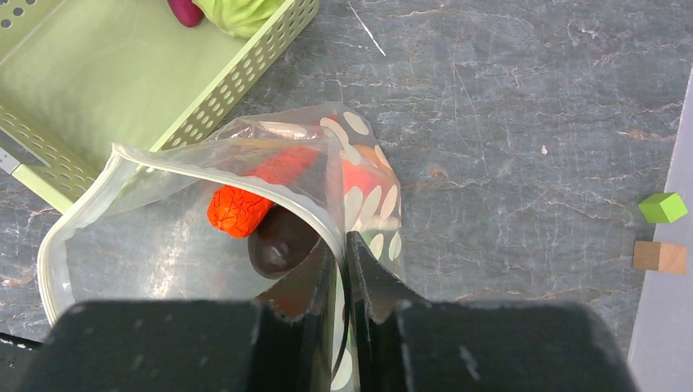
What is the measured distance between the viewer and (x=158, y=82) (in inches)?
13.46

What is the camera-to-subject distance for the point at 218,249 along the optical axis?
0.34 m

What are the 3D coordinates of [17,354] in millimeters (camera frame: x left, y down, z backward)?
(295, 141, -317)

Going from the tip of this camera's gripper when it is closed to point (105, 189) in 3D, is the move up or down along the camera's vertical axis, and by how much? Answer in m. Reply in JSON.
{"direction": "up", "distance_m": 0.021}

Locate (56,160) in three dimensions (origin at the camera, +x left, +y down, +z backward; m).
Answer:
(0.242, -0.031, -0.294)

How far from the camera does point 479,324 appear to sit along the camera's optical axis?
33mm

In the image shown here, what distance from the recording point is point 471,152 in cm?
37.3

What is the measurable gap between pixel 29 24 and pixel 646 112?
2.114ft

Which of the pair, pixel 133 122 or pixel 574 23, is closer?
pixel 133 122

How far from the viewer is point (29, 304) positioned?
32.1 cm

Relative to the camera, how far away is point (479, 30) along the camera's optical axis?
1.257ft

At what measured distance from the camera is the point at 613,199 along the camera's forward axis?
1.267 ft

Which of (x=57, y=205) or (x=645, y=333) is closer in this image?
(x=57, y=205)

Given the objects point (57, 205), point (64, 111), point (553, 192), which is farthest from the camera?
point (553, 192)

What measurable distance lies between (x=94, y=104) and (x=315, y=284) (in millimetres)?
356

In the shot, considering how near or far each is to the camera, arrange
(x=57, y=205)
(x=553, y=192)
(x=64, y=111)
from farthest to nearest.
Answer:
(x=553, y=192), (x=64, y=111), (x=57, y=205)

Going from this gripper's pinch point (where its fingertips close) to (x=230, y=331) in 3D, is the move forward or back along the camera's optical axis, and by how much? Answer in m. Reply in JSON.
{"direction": "back", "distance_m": 0.116}

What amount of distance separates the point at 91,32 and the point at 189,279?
0.26 m

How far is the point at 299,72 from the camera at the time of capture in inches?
14.18

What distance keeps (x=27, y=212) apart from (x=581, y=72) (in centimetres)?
58.5

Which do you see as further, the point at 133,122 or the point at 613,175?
the point at 613,175

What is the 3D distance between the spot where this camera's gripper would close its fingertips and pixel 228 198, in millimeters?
130

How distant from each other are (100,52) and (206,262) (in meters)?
0.23

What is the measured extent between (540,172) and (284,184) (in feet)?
1.12

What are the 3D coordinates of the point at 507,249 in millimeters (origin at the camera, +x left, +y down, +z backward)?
(-171, 55, -370)

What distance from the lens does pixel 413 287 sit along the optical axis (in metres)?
0.36

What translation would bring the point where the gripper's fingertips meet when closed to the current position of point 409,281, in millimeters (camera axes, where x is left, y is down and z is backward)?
(-68, 68, -209)
